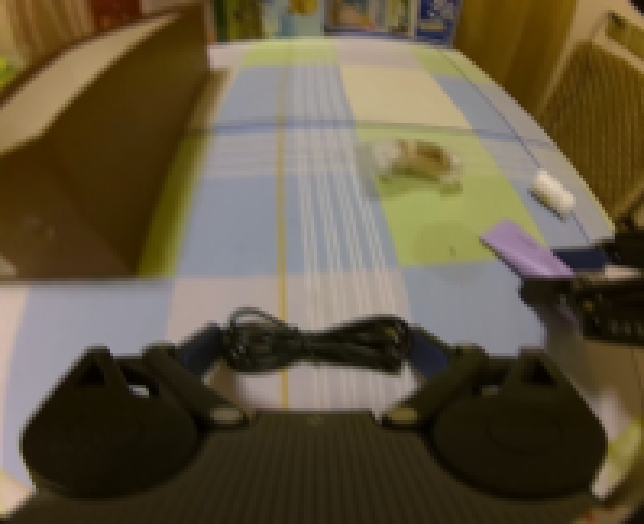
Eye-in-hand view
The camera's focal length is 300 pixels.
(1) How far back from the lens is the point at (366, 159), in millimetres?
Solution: 248 millimeters
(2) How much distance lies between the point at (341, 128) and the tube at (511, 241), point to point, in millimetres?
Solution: 187 millimeters
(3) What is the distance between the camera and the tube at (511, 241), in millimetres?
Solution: 186 millimeters
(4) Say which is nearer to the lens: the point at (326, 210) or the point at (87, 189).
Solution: the point at (87, 189)
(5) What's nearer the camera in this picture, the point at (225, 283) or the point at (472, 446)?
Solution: the point at (472, 446)
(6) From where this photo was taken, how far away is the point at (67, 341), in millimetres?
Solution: 142 millimeters
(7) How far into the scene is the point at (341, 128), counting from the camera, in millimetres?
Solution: 275 millimeters
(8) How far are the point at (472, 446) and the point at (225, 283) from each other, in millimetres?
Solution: 158 millimeters
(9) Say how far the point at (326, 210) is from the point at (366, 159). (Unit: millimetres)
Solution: 72 millimeters
